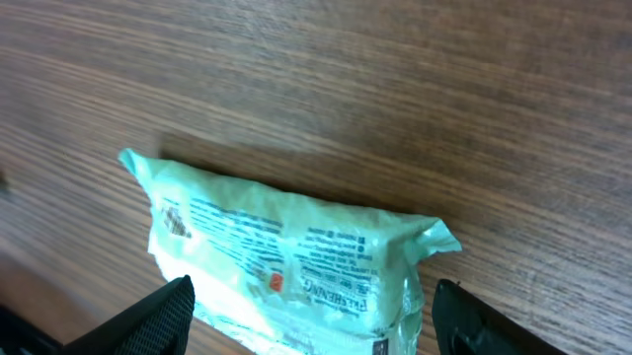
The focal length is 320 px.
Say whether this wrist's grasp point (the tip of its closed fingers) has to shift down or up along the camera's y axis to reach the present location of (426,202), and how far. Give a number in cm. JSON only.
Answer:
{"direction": "up", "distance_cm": 2.7}

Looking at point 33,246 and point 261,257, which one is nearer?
point 261,257

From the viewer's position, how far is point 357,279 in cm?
9.6

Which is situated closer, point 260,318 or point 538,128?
point 538,128

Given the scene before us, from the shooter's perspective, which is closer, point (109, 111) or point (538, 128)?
point (538, 128)

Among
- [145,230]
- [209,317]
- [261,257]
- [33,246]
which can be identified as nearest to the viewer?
[261,257]

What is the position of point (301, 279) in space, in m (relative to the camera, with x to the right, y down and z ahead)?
(-0.004, 0.034, 0.104)

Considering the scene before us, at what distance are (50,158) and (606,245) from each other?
0.252 m

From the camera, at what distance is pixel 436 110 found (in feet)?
0.299

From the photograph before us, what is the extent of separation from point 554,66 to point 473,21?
0.022m

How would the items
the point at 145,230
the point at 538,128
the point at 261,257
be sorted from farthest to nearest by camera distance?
the point at 145,230
the point at 261,257
the point at 538,128

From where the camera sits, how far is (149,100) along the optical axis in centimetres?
13.4

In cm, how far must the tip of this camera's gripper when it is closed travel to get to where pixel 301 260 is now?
1.2

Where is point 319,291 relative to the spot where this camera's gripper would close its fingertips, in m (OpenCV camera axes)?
(0.002, 0.002, 0.008)

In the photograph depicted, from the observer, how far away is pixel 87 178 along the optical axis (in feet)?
0.574

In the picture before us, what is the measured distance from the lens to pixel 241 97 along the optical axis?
0.379 ft

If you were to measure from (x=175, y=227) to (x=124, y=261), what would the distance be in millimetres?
94

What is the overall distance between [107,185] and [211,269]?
9.2 centimetres

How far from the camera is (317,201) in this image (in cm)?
10.9

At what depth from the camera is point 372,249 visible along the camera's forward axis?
93 mm

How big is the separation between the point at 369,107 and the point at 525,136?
0.141 ft

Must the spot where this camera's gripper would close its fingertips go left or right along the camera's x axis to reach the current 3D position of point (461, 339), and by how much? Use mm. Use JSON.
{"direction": "right", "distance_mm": 37}

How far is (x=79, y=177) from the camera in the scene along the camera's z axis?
178 mm

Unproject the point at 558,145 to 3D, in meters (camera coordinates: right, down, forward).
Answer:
(0.064, -0.008, 0.082)

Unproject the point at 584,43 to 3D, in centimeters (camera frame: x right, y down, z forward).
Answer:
(6.2, -3.1, 7.3)

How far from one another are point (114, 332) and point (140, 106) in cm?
10.4

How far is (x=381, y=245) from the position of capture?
3.67 inches
